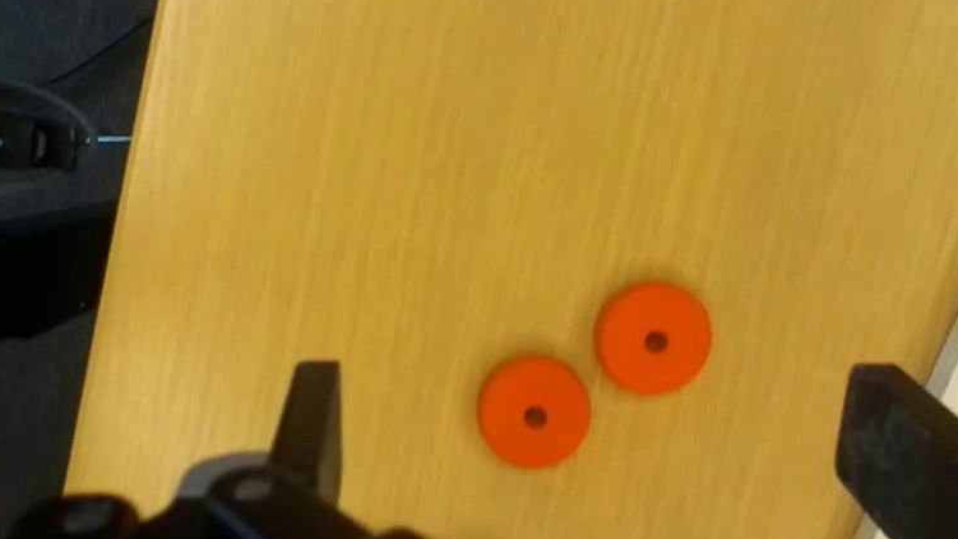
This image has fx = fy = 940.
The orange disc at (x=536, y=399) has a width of 3.6 cm.
